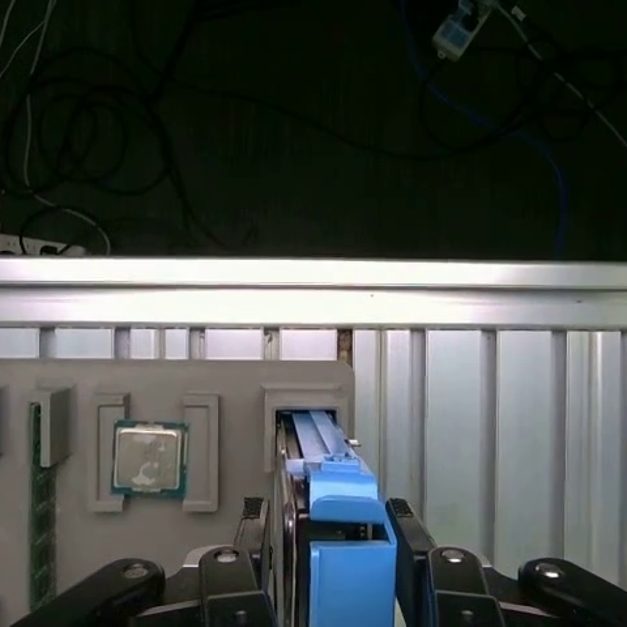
Seen from the wrist camera, is moving the processor chip toward the disk a move to the right or to the left?

Right

Horizontal position check: is the grey fixture tray seen at x=145, y=380 right or left of the disk in the image?

Left

Would carrying the processor chip to the disk move it farther from the camera or closer to the camera?

Closer

Imagine the robot picked up the grey fixture tray seen at x=145, y=380 and placed it at the disk. Would it have moved the object closer to the camera or farther from the camera?

Closer

Is the processor chip thinner than 2 cm in width?

No

